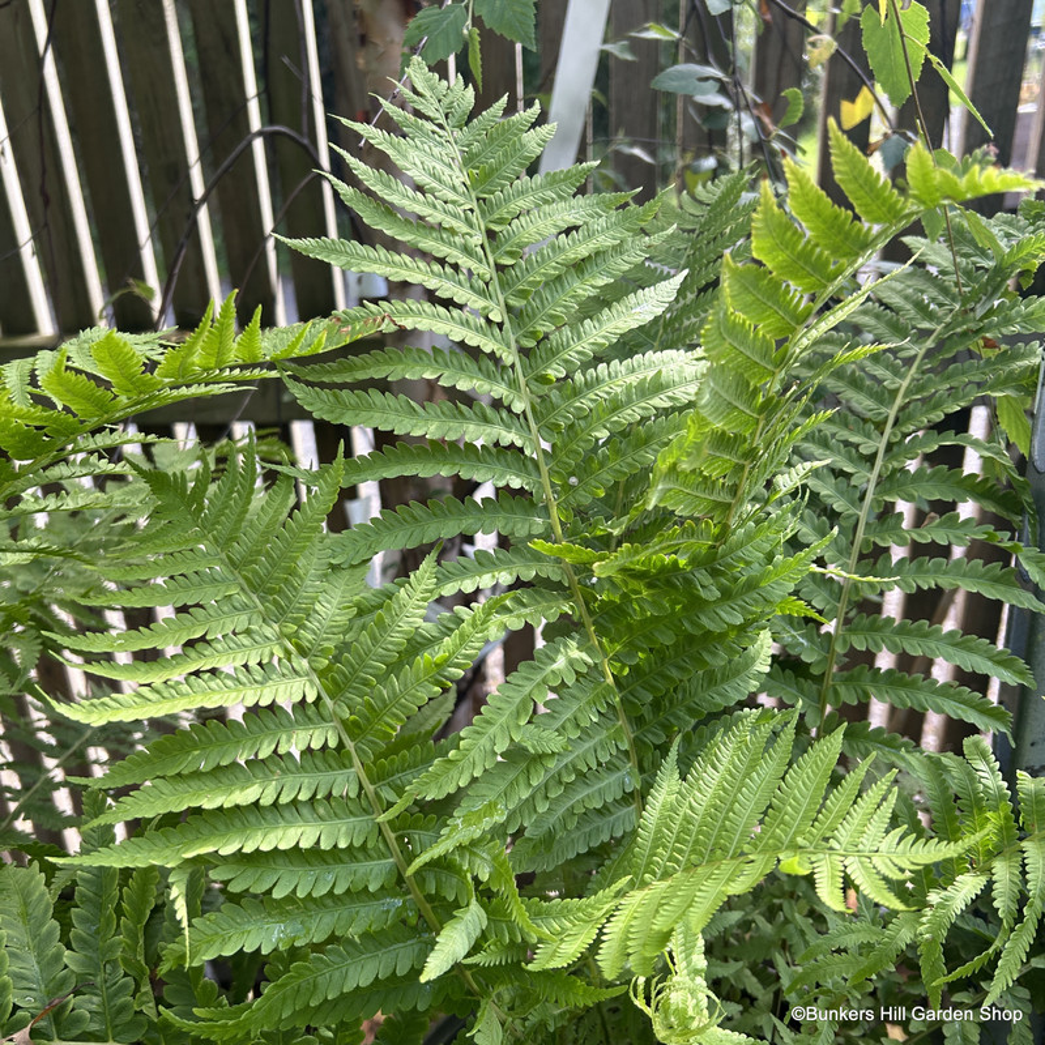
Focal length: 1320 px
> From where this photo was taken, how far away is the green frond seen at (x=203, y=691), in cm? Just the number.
74.3
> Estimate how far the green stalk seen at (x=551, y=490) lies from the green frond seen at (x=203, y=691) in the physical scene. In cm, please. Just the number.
27.1
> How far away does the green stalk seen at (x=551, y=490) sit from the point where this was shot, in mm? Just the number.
885
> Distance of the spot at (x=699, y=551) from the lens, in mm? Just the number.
787
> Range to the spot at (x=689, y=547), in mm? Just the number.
792
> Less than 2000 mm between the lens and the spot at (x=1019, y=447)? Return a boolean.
true
